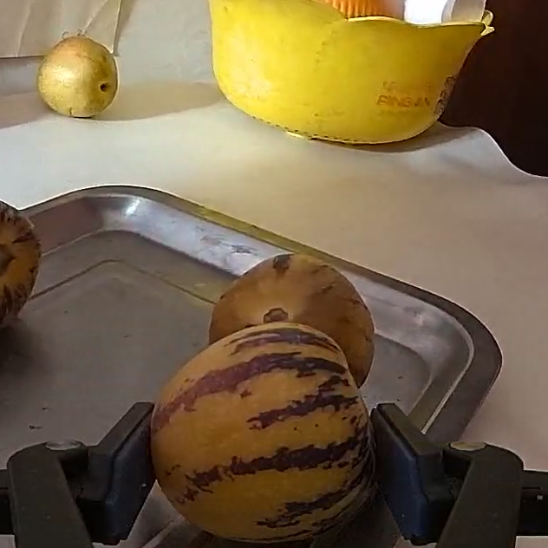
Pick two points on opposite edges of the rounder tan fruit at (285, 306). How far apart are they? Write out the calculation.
True size ≈ 4.6 cm
Edge pixels: (227, 289), (375, 333)
Size in the image = √((375 − 227)² + (333 − 289)²) = 154 px
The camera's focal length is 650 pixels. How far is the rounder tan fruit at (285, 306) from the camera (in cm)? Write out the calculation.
Distance from the camera = focal length × true size ÷ size in the image = 650 × 4.6 ÷ 154 = 19.4 cm
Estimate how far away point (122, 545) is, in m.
0.15
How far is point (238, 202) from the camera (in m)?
0.34
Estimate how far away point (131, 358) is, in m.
0.22
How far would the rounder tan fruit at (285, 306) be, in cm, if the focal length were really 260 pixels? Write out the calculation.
Distance from the camera = focal length × true size ÷ size in the image = 260 × 4.6 ÷ 154 = 7.8 cm
